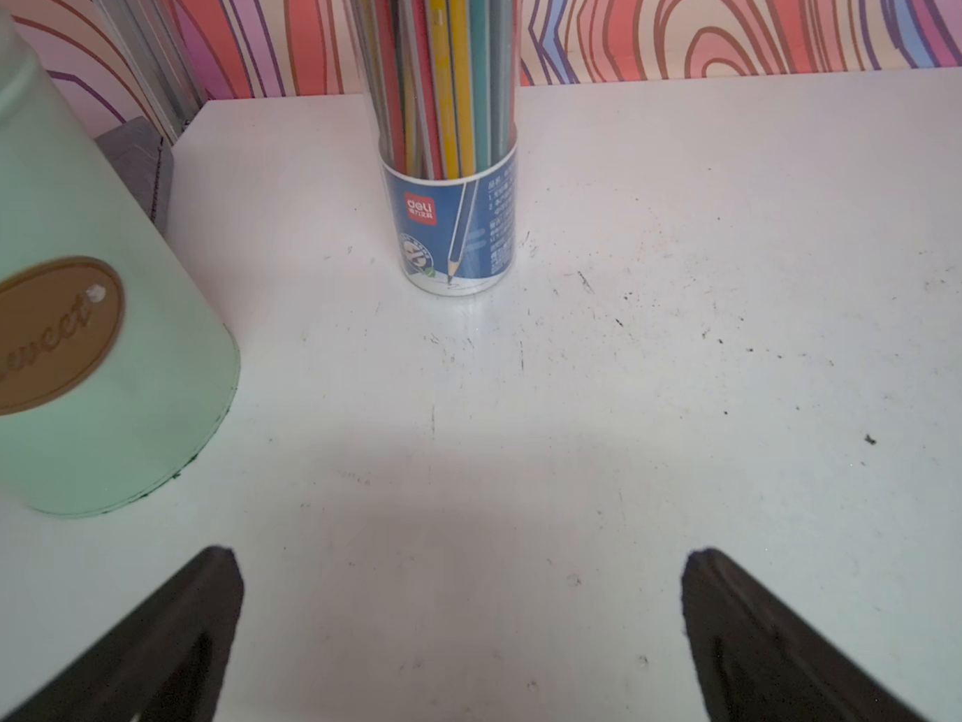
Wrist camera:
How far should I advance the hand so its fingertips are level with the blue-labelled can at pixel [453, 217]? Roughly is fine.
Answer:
14 centimetres
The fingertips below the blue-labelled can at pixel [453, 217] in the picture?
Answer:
yes
